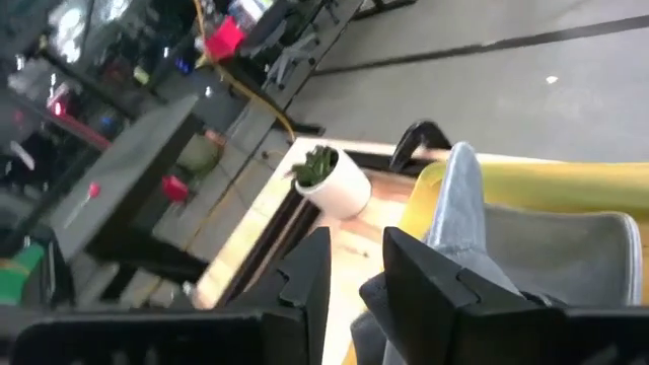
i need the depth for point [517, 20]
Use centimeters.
176 cm
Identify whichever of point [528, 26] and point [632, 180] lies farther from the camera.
point [528, 26]
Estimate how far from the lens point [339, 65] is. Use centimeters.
284 cm
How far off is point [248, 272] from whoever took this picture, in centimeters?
50 cm
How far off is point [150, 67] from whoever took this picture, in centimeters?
316 cm
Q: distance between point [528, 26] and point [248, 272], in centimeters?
190 cm
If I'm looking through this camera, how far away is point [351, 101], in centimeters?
234 cm
